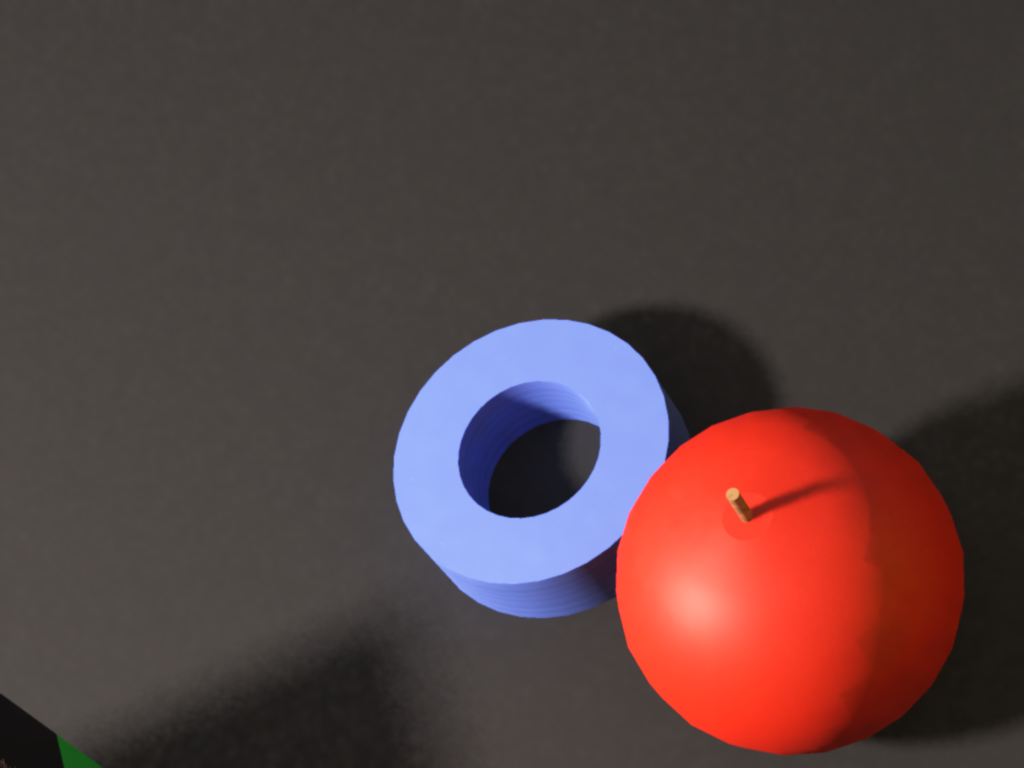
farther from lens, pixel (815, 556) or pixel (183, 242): Pixel (183, 242).
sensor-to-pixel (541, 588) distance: 59.9 cm.
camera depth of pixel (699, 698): 54.5 cm.
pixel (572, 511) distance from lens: 60.1 cm.
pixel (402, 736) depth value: 61.2 cm.
